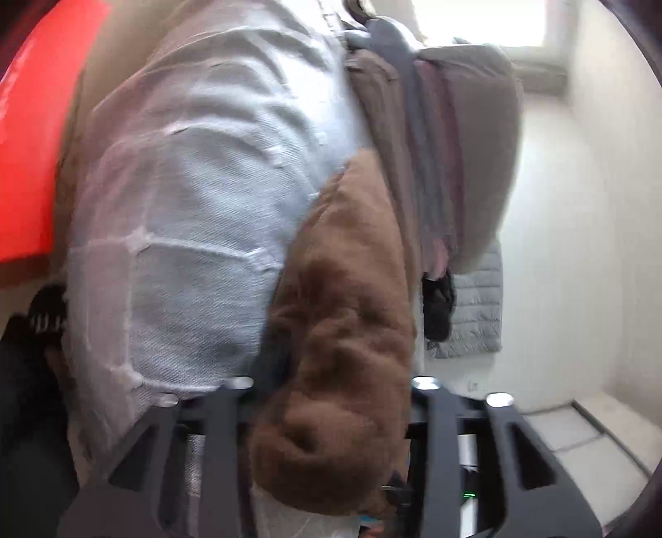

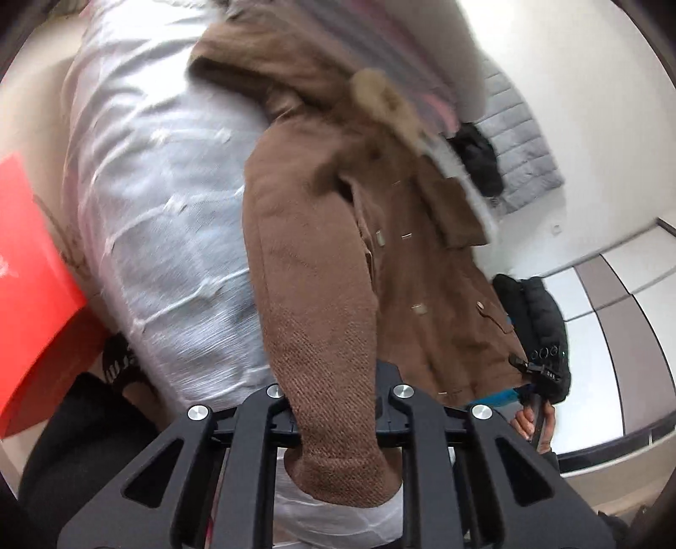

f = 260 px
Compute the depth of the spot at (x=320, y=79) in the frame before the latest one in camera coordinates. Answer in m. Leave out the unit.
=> 0.257
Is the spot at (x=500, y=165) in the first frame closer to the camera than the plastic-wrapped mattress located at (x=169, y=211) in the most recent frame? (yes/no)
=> no
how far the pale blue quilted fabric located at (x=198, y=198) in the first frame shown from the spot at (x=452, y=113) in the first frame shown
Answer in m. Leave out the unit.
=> 0.716
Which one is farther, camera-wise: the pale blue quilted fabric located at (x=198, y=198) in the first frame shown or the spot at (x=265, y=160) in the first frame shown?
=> spot at (x=265, y=160) in the first frame shown
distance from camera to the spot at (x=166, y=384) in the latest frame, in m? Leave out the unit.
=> 0.161
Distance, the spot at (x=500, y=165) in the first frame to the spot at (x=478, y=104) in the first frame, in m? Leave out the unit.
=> 0.206
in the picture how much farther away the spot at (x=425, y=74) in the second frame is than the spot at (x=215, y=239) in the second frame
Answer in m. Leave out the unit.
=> 0.432
